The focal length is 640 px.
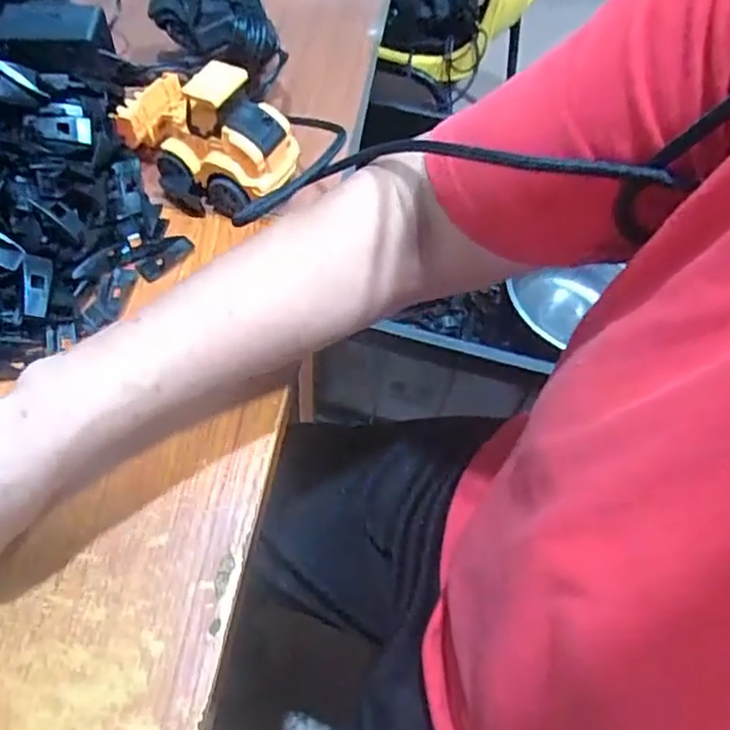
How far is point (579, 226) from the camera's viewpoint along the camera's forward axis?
277 millimetres

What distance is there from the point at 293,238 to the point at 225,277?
0.042 metres

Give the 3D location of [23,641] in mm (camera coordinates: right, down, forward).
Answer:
(-178, 144, 315)

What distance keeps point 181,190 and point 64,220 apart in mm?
90

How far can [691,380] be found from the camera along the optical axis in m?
0.223

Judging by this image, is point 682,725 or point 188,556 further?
point 188,556

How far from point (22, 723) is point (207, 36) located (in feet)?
1.552

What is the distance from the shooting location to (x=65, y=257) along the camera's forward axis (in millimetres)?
417

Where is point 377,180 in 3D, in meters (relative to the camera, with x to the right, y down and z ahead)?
(0.005, -0.093, 0.334)

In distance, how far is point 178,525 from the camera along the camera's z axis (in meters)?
0.354

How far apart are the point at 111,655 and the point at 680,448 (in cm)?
28.0

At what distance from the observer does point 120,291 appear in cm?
43.3

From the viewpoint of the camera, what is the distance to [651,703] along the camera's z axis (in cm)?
21.8

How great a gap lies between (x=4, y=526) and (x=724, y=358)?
0.300 metres

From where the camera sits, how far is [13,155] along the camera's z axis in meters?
0.426

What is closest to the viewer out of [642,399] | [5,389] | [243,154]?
[642,399]

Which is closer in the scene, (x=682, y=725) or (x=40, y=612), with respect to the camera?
(x=682, y=725)

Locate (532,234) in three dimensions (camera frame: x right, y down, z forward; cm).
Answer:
(7.2, -5.6, 29.3)

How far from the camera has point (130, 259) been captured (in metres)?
0.445

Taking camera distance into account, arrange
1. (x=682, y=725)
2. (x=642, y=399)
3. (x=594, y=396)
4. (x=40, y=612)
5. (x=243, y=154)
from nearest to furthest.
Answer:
(x=682, y=725) < (x=642, y=399) < (x=594, y=396) < (x=40, y=612) < (x=243, y=154)

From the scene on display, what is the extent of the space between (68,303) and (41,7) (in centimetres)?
25.4

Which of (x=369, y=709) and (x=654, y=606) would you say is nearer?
(x=654, y=606)

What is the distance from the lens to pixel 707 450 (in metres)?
0.214
